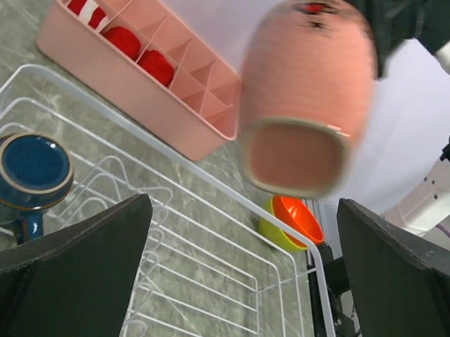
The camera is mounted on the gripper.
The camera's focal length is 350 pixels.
<question>In a horizontally flipped copy of this image, which side of the blue mug near (25, 169) would the pink mug near (309, 72) be on, left or right?</question>
<answer>left</answer>
<question>Panning which way, left or right, would carry the pink mug near (309, 72) out of view before it ever reaches the centre?</question>
<answer>left</answer>
<question>Suppose the gripper picks items starting from the bottom of the frame and working up. Which of the pink mug near (309, 72) or the blue mug near (25, 169) does it pick second?</question>
<answer>the pink mug</answer>
